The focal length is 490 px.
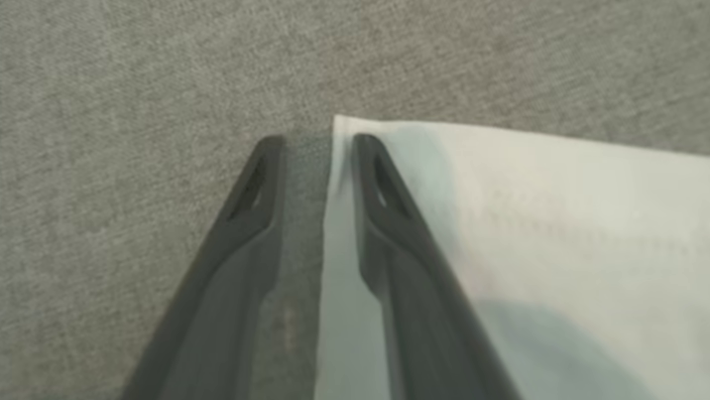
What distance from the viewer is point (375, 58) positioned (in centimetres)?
9.2

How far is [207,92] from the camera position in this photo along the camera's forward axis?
0.304 ft

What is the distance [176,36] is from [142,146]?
0.02 metres

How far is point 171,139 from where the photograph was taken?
0.09 m

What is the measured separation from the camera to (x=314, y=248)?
0.304 ft

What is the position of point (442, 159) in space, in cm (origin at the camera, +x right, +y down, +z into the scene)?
(1.6, -0.8, 9.1)

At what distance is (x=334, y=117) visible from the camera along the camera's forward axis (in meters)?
0.09

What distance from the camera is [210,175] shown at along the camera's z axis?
0.303ft

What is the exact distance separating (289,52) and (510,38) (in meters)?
0.04

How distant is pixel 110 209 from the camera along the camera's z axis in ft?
0.31

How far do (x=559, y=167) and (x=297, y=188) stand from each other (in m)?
0.05

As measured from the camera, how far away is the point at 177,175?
0.304ft

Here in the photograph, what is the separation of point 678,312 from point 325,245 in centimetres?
6.1

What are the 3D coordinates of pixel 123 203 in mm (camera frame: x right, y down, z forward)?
(-46, 1, 93)

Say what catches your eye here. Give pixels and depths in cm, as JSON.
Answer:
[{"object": "white sleeve", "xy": [605, 228], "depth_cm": 8.9}]
